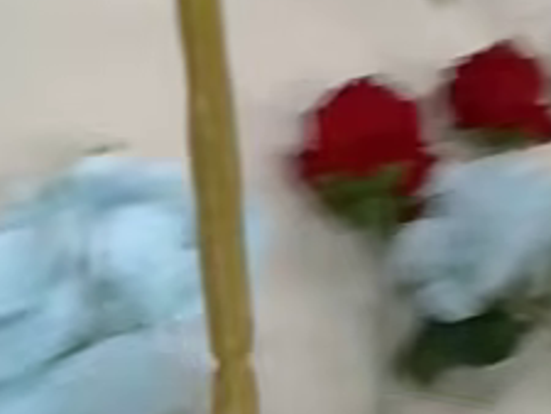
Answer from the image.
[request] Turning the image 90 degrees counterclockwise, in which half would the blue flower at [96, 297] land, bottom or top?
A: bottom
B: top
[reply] A
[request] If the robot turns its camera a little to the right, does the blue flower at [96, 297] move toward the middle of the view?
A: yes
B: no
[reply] B
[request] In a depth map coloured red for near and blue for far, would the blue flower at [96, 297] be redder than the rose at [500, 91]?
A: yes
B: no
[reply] A
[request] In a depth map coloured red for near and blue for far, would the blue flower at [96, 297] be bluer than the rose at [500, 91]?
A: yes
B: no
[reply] B
